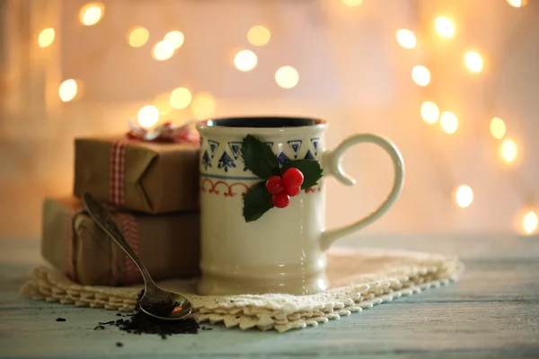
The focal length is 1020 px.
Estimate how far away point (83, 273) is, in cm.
67.3
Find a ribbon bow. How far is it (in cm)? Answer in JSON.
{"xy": [164, 133], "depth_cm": 70.7}
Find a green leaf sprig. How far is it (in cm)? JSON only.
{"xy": [268, 170], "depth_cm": 63.5}
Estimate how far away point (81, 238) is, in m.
0.672
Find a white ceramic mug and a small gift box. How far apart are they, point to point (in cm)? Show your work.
White ceramic mug: at (278, 230), depth: about 64.5 cm
Small gift box: at (106, 257), depth: about 67.8 cm
Offset across the image: about 11.5 cm
Depth offset = 67.8 - 64.5 = 3.3 cm
Total distance = sqrt(offset across the image^2 + depth offset^2) = sqrt(11.5^2 + 3.3^2) = 12.0 cm
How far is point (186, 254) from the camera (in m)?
0.704
